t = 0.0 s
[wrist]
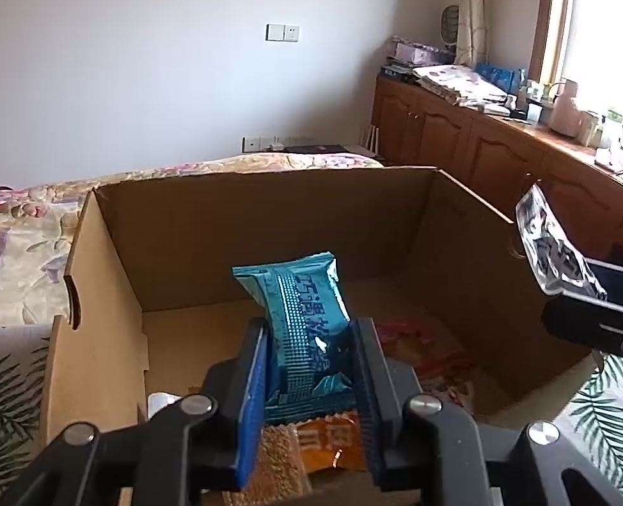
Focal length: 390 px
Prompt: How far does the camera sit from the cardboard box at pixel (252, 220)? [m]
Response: 0.31m

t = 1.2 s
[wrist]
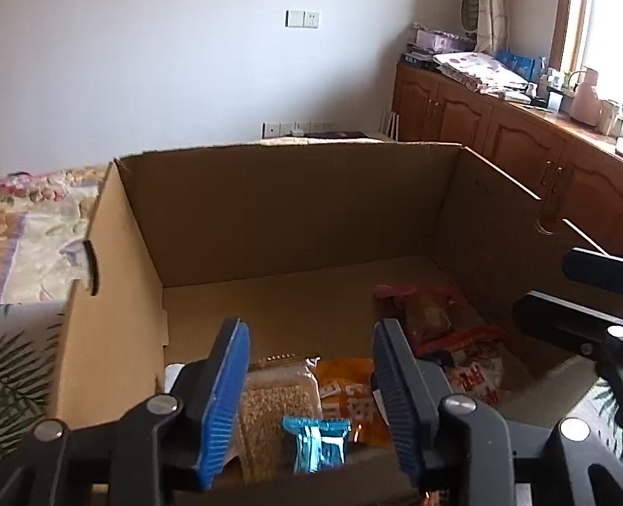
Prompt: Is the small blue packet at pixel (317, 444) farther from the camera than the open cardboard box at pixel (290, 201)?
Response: no

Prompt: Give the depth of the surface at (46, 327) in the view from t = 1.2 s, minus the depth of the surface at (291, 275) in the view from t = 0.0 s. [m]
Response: 0.14m

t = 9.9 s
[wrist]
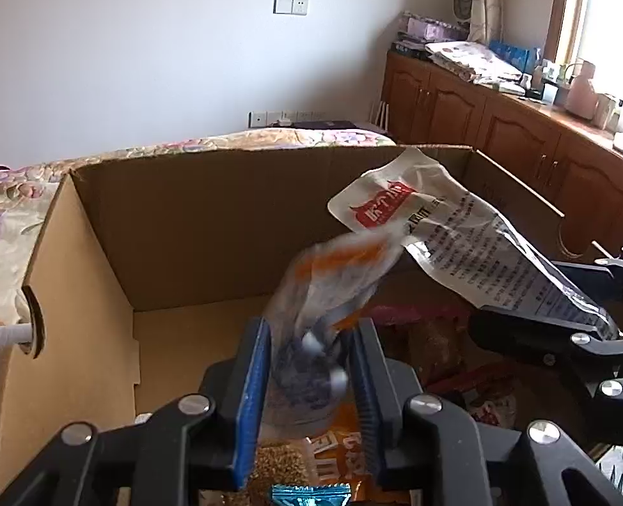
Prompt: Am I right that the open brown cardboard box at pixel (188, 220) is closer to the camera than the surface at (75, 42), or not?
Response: yes

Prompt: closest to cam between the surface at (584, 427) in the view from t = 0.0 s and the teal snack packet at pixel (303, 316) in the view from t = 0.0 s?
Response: the teal snack packet at pixel (303, 316) in the view from t = 0.0 s

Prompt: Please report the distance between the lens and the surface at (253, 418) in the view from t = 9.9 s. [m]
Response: 0.08m

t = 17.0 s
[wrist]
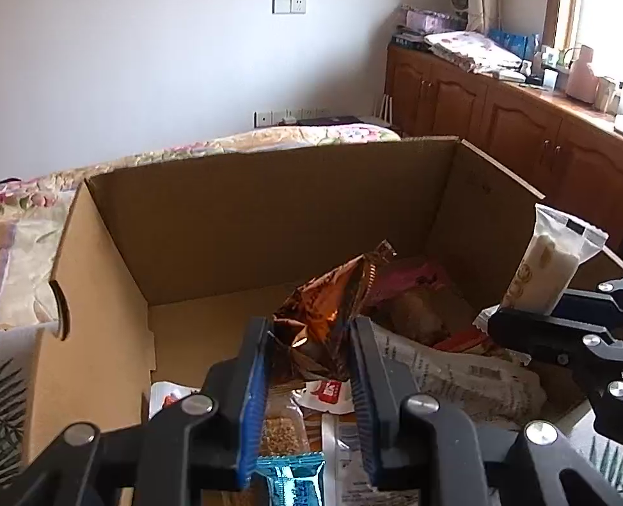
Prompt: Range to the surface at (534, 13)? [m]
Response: 1.39m

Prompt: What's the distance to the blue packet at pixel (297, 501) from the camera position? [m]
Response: 0.16m

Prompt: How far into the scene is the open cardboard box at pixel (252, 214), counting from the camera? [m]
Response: 0.29m

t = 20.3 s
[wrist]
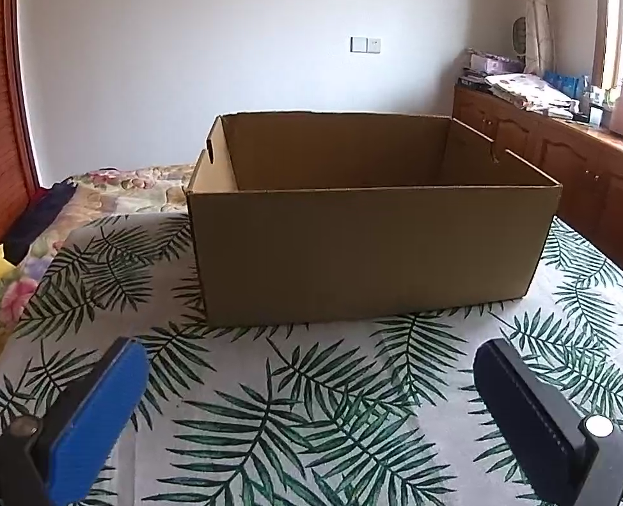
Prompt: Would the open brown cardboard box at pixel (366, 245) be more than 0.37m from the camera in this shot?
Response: no

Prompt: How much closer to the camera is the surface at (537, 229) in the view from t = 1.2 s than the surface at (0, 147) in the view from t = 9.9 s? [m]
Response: 1.16m

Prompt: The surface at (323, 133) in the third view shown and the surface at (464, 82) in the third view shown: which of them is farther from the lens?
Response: the surface at (464, 82) in the third view shown

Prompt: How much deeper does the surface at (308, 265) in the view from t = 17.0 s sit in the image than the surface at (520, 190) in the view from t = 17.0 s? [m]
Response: 0.08m

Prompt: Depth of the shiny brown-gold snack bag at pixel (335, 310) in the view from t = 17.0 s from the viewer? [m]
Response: 0.12m

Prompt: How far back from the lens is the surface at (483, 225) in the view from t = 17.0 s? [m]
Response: 0.30m

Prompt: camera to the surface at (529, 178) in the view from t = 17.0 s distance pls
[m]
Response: 1.34m

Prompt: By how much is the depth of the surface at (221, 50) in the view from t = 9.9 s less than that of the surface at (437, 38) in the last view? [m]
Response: 0.30m

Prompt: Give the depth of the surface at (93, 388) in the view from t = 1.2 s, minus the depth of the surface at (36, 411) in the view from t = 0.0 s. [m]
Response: -0.09m

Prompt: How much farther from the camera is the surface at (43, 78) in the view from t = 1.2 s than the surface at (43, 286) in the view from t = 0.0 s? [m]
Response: 0.72m

